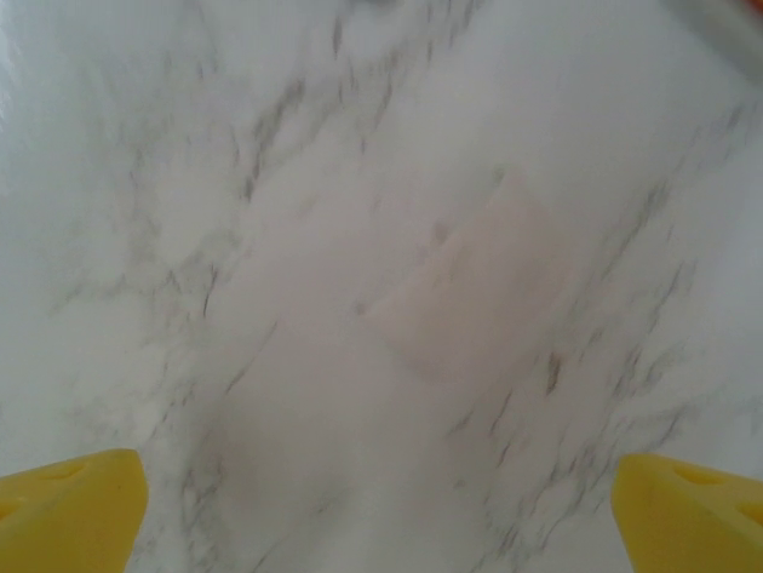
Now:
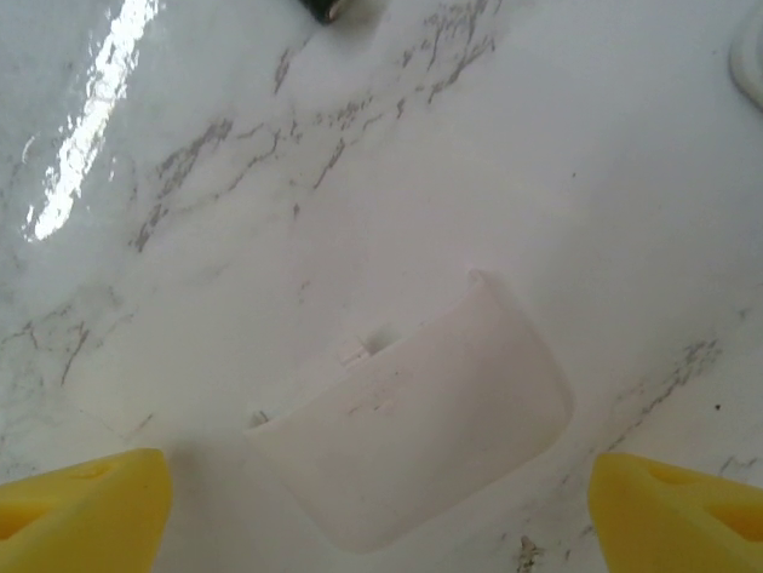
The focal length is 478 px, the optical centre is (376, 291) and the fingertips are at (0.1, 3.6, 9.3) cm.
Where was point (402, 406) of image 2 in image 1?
[467, 274]
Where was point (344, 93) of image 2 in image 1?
[387, 47]
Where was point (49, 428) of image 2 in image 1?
[200, 350]
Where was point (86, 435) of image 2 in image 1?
[229, 349]
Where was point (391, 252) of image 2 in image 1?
[438, 163]
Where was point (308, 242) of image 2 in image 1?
[375, 168]
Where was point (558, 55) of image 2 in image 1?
out of view
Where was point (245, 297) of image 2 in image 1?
[334, 220]
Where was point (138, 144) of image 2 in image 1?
[235, 114]
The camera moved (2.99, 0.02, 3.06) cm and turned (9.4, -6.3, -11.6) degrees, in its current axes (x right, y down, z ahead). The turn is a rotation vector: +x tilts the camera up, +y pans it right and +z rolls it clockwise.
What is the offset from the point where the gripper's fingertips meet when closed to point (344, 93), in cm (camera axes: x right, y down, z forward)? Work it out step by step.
Match in image 1: (387, 47)
Lens distortion: small
Without the rotation = (387, 47) rotated by (-9.4, 6.3, 11.6) degrees = (476, 148)
Disparity in x = 476 − 344 = 132 px
Pixels from centre = 476 − 376 = 100 px
Depth = (focal length × move right − pixels from centre × move ahead) ÷ disparity = (478 × 2.99 − 100 × 3.06) ÷ 132 = (1429.22 − 306) ÷ 132 = 1123.22 ÷ 132 = 8.5 cm
Right of the camera = (x − centre x) × depth ÷ focal length = (344 − 376) × 8.5 ÷ 478 = -0.6 cm
Down from the camera = (y − centre y) × depth ÷ focal length = (93 − 291) × 8.5 ÷ 478 = -3.5 cm
Offset = (right, down, depth) − fingertips = (-0.6, -3.5, 8.5) − (0.1, 3.6, 9.3) = (-0.7, -7.1, -0.8) cm
Between the fingers? no
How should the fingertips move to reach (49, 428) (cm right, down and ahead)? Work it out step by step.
Match in image 1: (200, 350)
Lens distortion: small
Without the rotation = (200, 350) rotated by (-9.4, 6.3, 11.6) degrees = (237, 396)
Disparity in x = 237 − 49 = 188 px
Pixels from centre = 237 − 376 = -139 px
Depth = (focal length × move right − pixels from centre × move ahead) ÷ disparity = (478 × 2.99 − (-139) × 3.06) ÷ 188 = (1429.22 − (-425.34)) ÷ 188 = 1854.56 ÷ 188 = 9.9 cm
Right of the camera = (x − centre x) × depth ÷ focal length = (49 − 376) × 9.9 ÷ 478 = -6.8 cm
Down from the camera = (y − centre y) × depth ÷ focal length = (428 − 291) × 9.9 ÷ 478 = 2.8 cm
Offset = (right, down, depth) − fingertips = (-6.8, 2.8, 9.9) − (0.1, 3.6, 9.3) = (-6.9, -0.8, 0.6) cm
Between the fingers? no
